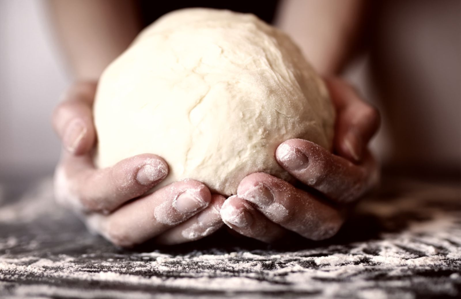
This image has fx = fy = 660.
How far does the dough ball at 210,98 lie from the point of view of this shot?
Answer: about 39.2 cm
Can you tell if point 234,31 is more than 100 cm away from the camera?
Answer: no
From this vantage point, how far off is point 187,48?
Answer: about 42.1 cm
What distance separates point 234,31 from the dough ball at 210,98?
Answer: about 6.5 cm
